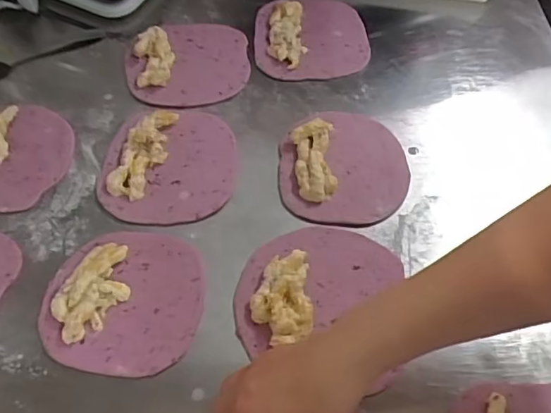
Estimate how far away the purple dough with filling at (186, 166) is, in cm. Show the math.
Edge pixels: (102, 167), (237, 167)
Physical size: about 13.4 cm
Apparent size = 237 - 102 = 135 px
Focal length: about 520 px
Depth = focal length * physical size / apparent size = 520 * 13.4 / 135 = 51.6 cm
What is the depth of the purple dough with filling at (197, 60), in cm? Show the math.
Edge pixels: (125, 68), (250, 63)
Physical size: about 14.4 cm
Apparent size = sqrt((250 - 125)^2 + (68 - 63)^2) = 125 px
Depth = focal length * physical size / apparent size = 520 * 14.4 / 125 = 59.9 cm
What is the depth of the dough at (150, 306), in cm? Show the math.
Edge pixels: (41, 306), (203, 306)
Physical size: about 13.8 cm
Apparent size = 203 - 41 = 162 px
Depth = focal length * physical size / apparent size = 520 * 13.8 / 162 = 44.3 cm
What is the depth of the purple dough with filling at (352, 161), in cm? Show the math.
Edge pixels: (278, 171), (410, 171)
Physical size: about 13.2 cm
Apparent size = 410 - 278 = 132 px
Depth = focal length * physical size / apparent size = 520 * 13.2 / 132 = 52.0 cm
